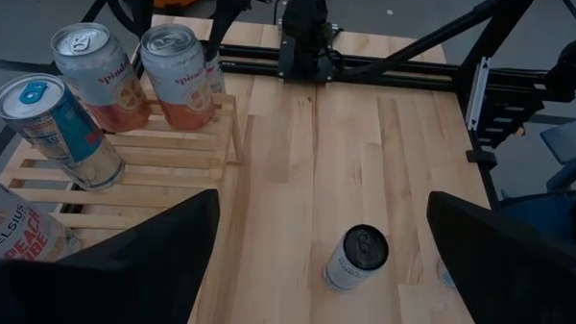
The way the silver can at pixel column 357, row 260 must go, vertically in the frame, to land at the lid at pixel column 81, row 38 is up.
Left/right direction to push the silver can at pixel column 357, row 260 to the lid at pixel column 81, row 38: left.
